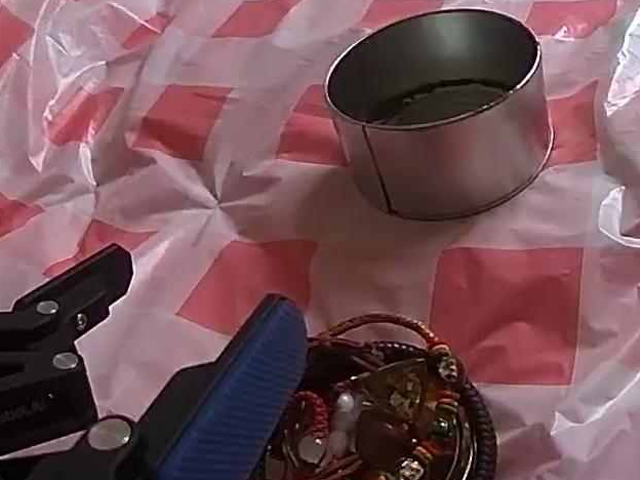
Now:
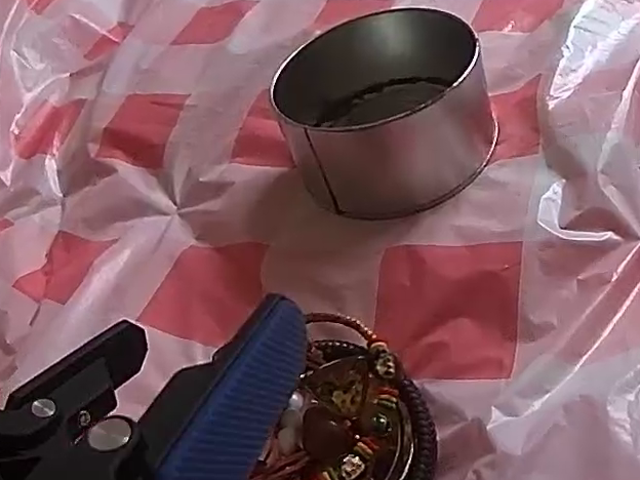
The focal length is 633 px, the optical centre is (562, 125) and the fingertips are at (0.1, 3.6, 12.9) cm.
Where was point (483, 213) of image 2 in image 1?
[542, 218]
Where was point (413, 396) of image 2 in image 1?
[474, 400]
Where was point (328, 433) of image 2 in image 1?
[384, 436]
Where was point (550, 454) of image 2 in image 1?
[616, 461]
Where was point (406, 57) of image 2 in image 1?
[463, 58]
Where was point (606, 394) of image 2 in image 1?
out of view
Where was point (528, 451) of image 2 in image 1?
[594, 458]
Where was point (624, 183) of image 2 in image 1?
out of view
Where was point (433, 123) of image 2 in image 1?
[492, 125]
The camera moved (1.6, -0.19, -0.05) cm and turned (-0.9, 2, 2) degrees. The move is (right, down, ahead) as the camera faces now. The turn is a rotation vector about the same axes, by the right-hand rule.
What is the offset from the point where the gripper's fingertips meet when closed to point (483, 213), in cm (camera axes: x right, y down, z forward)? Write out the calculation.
In image 1: (542, 218)
Lens distortion: small
With the camera's turn undone = (542, 218) rotated by (0.9, -2, -2) degrees = (523, 209)
Shift in x = 523 − 483 = 40 px
Pixels from centre = 523 − 562 = -39 px
Depth = (focal length × move right − pixels from centre × move ahead) ÷ shift = (633 × 1.6 − (-39) × (-0.05)) ÷ 40 = (1012.8 − 1.95) ÷ 40 = 1010.85 ÷ 40 = 25.3 cm
Right of the camera = (x − centre x) × depth ÷ focal length = (483 − 562) × 25.3 ÷ 633 = -3.2 cm
Down from the camera = (y − centre y) × depth ÷ focal length = (213 − 125) × 25.3 ÷ 633 = 3.5 cm
From the fingertips = (right, down, depth) − fingertips = (-3.2, 3.5, 25.3) − (0.1, 3.6, 12.9) = (-3.3, -0.1, 12.4) cm
If I closed now, would that point be between the fingertips? no
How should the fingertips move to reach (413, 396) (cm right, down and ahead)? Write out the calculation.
In image 1: (474, 400)
Lens distortion: too large to triangulate
Estimated depth ≈ 17.8 cm
Right of the camera ≈ -4.6 cm
Down from the camera ≈ 8.3 cm
From the fingertips = (right, down, depth) − fingertips = (-4.6, 8.3, 17.8) − (0.1, 3.6, 12.9) = (-4.7, 4.7, 4.9) cm
If I closed now, would that point be between the fingertips? no
